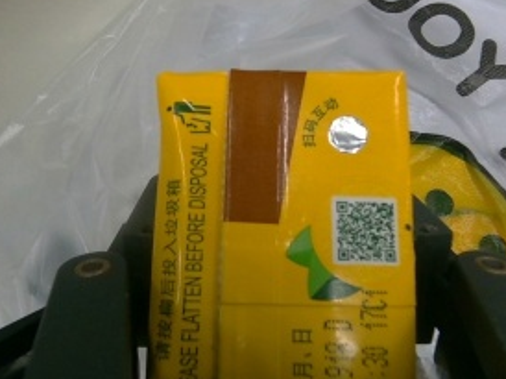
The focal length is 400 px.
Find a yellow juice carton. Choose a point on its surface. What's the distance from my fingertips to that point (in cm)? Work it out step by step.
Where the fingertips would meet: pixel (278, 209), depth ≈ 11.2 cm
Yellow juice carton: pixel (283, 302), depth ≈ 7.0 cm
Ahead = object depth - fingertip depth = 7.0 - 11.2 = -4.2 cm
Right of the fingertips ≈ -0.2 cm
Down from the fingertips ≈ 1.4 cm
Total distance = √(ahead² + right² + down²) = √((-4.2)² + (-0.2)² + 1.4²) = 4.4 cm
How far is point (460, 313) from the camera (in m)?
0.068
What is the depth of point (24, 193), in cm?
17.1
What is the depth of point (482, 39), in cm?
17.0
